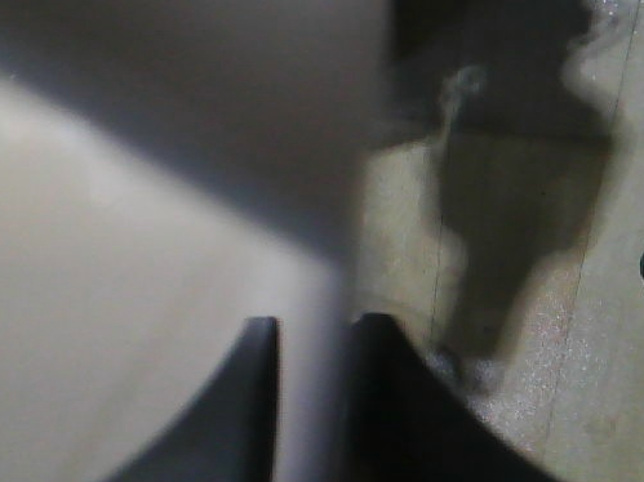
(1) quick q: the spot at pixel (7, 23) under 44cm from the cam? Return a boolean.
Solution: True
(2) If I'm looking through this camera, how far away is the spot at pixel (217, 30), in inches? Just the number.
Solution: 8.2
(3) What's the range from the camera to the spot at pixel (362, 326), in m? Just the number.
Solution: 0.115
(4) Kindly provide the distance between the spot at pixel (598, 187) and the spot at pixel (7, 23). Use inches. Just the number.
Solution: 20.0
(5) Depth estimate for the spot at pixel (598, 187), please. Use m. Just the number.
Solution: 0.580
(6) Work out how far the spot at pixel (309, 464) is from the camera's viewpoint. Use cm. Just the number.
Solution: 15.0
